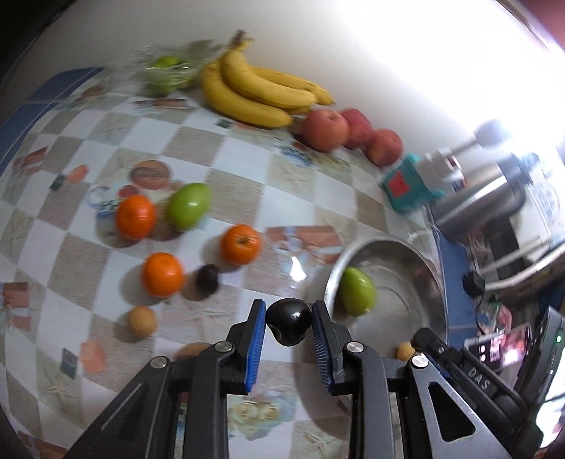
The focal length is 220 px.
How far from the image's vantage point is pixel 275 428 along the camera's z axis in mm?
150

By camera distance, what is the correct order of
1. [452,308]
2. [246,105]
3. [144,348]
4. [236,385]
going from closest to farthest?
[236,385]
[144,348]
[246,105]
[452,308]

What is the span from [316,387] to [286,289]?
4.17 inches

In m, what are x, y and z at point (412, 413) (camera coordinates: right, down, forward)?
(0.040, 0.052, 0.045)

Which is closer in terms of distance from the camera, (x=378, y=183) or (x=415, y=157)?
(x=415, y=157)

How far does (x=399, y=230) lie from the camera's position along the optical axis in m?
0.329

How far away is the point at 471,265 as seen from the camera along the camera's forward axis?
458 mm

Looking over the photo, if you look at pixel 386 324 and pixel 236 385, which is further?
pixel 386 324

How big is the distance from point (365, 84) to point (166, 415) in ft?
1.659

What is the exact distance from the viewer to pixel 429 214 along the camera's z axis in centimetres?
41.5

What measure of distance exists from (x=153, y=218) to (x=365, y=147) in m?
0.391

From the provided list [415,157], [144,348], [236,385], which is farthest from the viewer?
[415,157]

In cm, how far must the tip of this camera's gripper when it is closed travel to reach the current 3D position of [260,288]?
7.6

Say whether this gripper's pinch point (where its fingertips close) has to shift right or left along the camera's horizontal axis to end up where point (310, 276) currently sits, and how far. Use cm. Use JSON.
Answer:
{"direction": "right", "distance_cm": 2.6}

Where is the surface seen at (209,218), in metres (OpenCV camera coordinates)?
(-0.077, -0.030, 0.207)

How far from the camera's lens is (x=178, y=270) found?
0.154m

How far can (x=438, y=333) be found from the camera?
25.2cm

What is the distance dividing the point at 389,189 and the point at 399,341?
25.6cm

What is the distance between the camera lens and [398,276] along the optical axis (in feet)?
0.926

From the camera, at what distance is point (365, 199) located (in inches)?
12.52

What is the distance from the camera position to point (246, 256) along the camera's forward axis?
0.603 feet

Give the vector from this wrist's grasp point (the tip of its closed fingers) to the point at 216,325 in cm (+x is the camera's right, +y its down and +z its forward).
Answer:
(-6.0, 3.2, 4.2)

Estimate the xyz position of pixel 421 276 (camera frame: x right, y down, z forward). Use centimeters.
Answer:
(20.4, 4.2, 28.0)

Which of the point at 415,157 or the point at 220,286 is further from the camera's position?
the point at 415,157

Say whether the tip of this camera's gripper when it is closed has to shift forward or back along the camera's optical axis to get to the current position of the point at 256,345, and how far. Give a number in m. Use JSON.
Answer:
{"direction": "back", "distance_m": 0.047}

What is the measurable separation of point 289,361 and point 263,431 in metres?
0.076

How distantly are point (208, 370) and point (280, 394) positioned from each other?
0.142 metres
